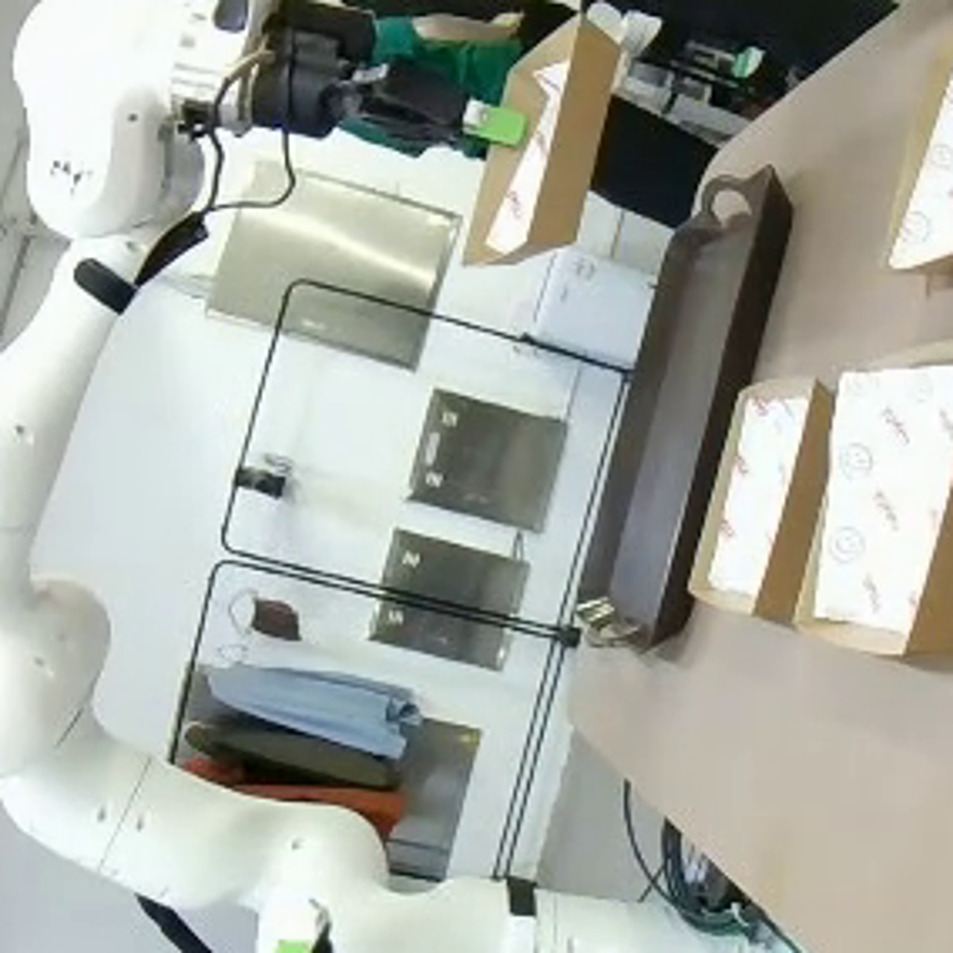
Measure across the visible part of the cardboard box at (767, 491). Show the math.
True size ≈ 14.5 cm
Edge pixels: (738, 612), (795, 381)
Size in pixels = √((795 − 738)² + (612 − 381)²) = 238 px
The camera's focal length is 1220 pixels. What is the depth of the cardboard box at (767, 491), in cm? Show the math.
Depth = focal length × true size ÷ size in pixels = 1220 × 14.5 ÷ 238 = 74.3 cm
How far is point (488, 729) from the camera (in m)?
4.273
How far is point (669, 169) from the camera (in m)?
2.795
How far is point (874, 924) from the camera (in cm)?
52.3
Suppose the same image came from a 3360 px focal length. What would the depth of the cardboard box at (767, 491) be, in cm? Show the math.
Depth = focal length × true size ÷ size in pixels = 3360 × 14.5 ÷ 238 = 204.7 cm
